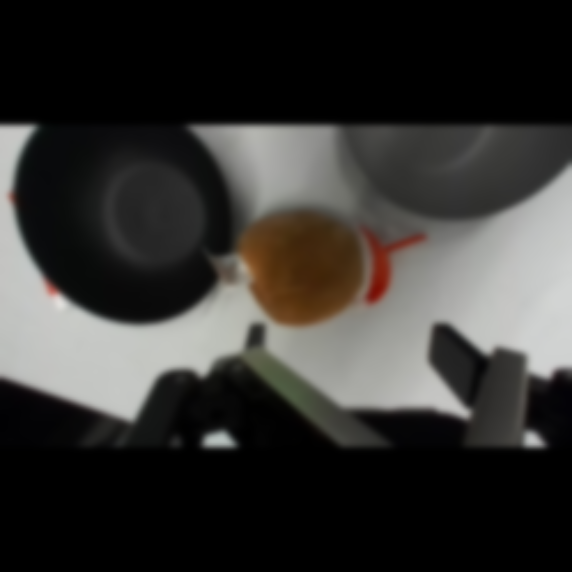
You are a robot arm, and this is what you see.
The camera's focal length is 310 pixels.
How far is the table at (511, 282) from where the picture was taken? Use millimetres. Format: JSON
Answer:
{"estimate_mm": 298}
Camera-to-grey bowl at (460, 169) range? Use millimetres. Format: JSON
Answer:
{"estimate_mm": 262}
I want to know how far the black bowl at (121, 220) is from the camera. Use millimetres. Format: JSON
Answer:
{"estimate_mm": 301}
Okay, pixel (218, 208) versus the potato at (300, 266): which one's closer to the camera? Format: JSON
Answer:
{"estimate": "potato at (300, 266)"}
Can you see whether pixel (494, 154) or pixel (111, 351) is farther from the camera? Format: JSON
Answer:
{"estimate": "pixel (111, 351)"}
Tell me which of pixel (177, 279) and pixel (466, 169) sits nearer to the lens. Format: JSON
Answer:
{"estimate": "pixel (466, 169)"}
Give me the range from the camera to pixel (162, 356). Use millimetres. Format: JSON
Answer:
{"estimate_mm": 347}
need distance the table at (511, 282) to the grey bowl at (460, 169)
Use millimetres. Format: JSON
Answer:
{"estimate_mm": 123}
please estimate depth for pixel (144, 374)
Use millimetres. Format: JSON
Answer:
{"estimate_mm": 355}
